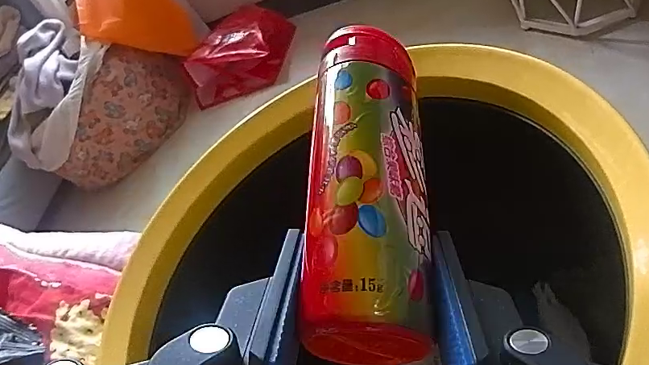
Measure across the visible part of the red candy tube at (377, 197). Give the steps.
Actual size: about 2.7 cm
Endpoints: (307, 197), (426, 197)
Size in pixels = 426 - 307 = 119 px
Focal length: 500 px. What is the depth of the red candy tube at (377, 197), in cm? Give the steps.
Depth = focal length * actual size / size in pixels = 500 * 2.7 / 119 = 11.3 cm
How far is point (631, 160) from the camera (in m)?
0.154
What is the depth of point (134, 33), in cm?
137.3
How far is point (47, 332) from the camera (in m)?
0.265
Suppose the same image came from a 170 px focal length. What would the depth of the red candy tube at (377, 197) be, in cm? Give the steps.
Depth = focal length * actual size / size in pixels = 170 * 2.7 / 119 = 3.9 cm
